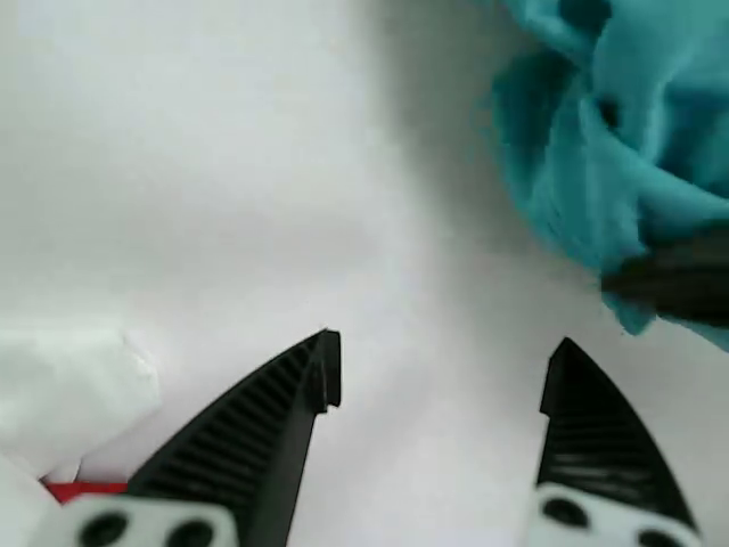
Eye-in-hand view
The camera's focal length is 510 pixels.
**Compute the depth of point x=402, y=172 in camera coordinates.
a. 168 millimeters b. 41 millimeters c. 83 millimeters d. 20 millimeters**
a. 168 millimeters

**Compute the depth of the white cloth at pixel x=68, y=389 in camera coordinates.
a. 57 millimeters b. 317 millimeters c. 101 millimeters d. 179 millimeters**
d. 179 millimeters

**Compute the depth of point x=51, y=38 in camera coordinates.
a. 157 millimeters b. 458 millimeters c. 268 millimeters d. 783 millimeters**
a. 157 millimeters

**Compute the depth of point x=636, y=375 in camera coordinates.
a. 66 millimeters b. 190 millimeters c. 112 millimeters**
b. 190 millimeters

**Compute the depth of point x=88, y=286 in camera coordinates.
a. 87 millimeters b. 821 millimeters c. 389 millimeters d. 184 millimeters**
d. 184 millimeters

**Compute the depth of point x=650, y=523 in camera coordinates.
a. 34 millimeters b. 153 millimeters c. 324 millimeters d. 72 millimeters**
d. 72 millimeters

